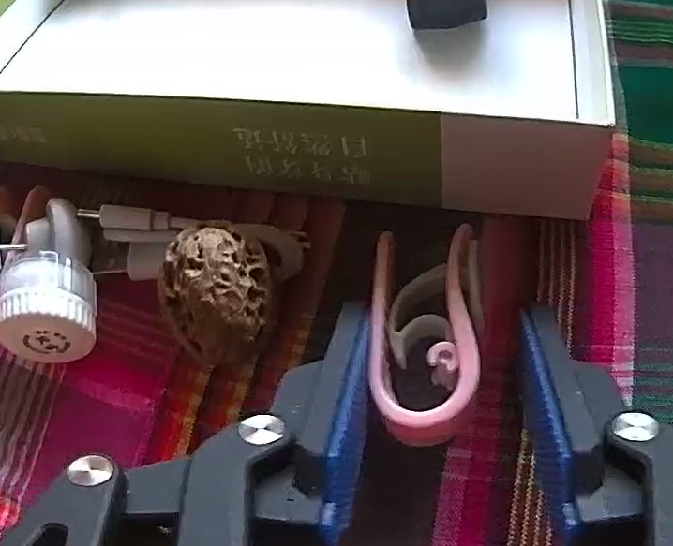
foreground pick, point (510, 509) vs point (23, 257) ... point (510, 509)
range to point (335, 152) ... 0.132 m
point (491, 435) or point (180, 182) farther away ... point (180, 182)
point (293, 197) z distance from camera ... 0.157 m
distance camera to point (665, 385) ... 0.113 m
real distance point (180, 182) to point (335, 152) ... 0.058 m
d(point (491, 435), point (510, 509)) ... 0.017 m
